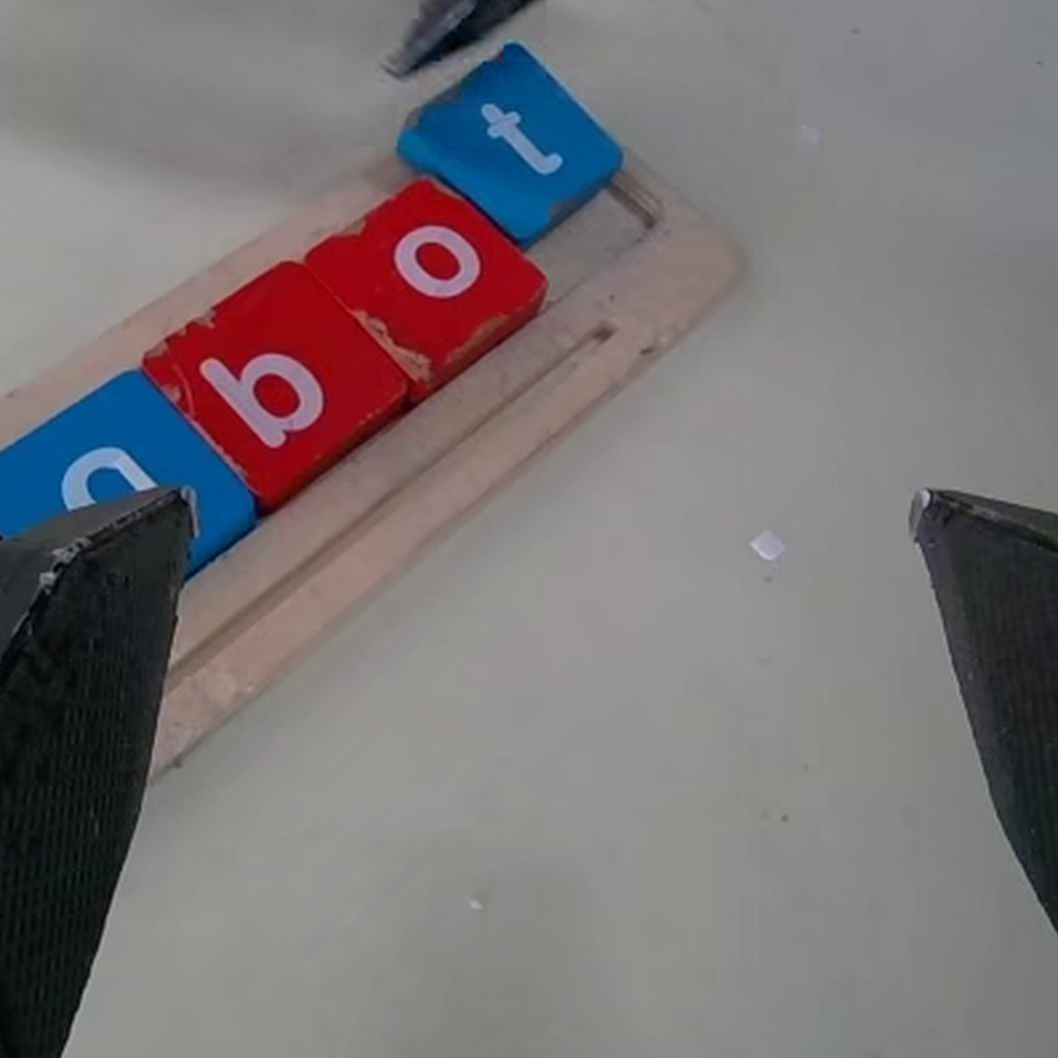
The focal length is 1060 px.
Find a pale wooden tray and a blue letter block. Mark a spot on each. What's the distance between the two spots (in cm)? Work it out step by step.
Pale wooden tray: pixel (635, 265), depth ≈ 19.6 cm
Blue letter block: pixel (505, 137), depth ≈ 19.0 cm
Offset across the image ≈ 3.3 cm
Depth offset = 19.6 − 19.0 = 0.6 cm
Distance = √(offset across the image² + depth offset²) = √(3.3² + 0.6²) = 3.4 cm
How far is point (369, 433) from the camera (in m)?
0.169
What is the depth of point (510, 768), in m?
0.154
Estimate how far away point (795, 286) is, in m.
0.201
